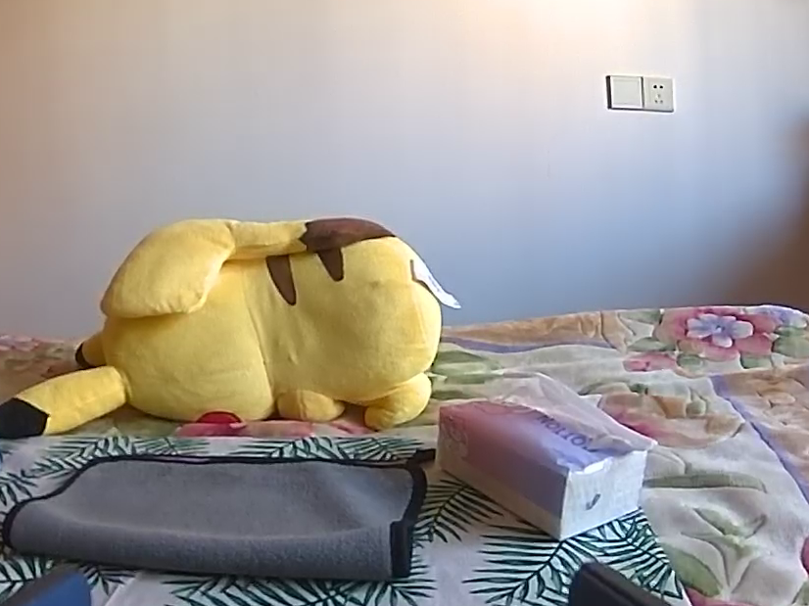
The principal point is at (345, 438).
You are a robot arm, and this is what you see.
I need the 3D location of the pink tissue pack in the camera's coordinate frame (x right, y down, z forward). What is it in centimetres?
[14.1, 3.3, 48.8]

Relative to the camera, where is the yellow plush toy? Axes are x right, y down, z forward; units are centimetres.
[-8.3, -8.5, 76.6]

